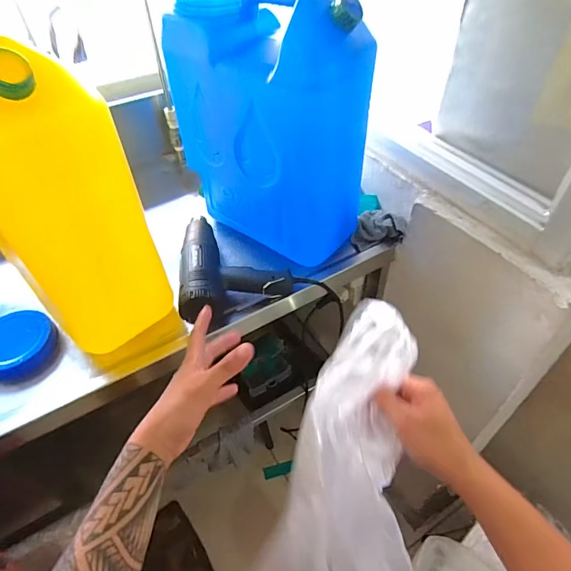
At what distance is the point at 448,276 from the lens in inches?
27.35

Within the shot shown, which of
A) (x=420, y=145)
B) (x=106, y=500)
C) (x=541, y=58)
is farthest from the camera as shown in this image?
(x=420, y=145)

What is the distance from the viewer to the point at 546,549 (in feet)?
1.007

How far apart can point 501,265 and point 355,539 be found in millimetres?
418

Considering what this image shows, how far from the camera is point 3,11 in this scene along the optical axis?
1.570 metres

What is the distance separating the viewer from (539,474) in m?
0.929

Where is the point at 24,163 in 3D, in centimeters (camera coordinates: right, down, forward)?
(-26.4, -12.3, 41.0)

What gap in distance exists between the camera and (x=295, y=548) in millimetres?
356

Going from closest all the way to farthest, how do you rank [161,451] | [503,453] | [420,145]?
[161,451], [420,145], [503,453]

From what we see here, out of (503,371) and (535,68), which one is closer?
(535,68)

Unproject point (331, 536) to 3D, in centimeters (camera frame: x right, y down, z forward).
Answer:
(4.3, 23.5, 38.1)

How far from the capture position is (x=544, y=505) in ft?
3.124

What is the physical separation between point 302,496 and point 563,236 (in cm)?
46.7

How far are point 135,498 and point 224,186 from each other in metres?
0.506

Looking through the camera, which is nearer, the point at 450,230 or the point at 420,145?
the point at 450,230

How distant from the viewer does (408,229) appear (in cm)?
73.5

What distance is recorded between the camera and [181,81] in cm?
61.7

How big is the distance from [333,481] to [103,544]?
201mm

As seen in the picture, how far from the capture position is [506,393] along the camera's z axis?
0.697m

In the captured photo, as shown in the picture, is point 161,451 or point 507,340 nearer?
point 161,451

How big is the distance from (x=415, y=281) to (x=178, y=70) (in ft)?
1.757

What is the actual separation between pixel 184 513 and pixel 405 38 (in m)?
1.257

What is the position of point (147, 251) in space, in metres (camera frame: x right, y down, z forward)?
(-0.196, -0.049, 0.576)
